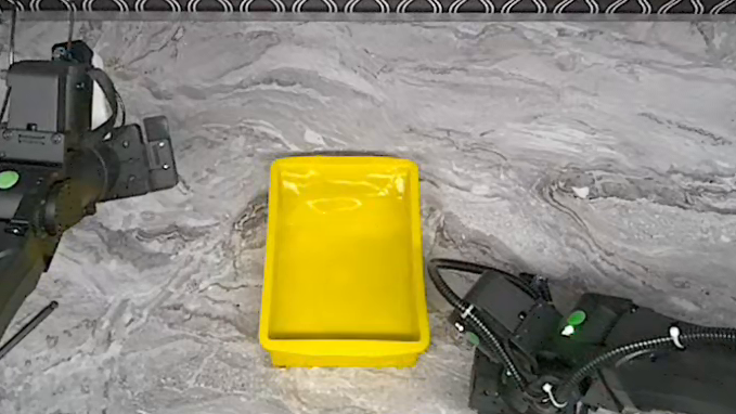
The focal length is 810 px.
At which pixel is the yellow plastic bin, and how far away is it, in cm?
(345, 274), 97.1 cm
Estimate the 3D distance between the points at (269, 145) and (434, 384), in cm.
37.5
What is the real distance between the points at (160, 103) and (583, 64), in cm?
60.9
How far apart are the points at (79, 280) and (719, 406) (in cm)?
69.9
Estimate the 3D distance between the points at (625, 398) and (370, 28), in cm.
72.8
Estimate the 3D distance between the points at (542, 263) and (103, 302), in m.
0.523
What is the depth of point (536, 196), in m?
1.035
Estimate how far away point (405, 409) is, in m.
0.869
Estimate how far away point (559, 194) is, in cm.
103.9
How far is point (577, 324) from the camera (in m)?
0.640
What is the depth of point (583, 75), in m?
1.173
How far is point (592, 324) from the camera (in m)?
0.637
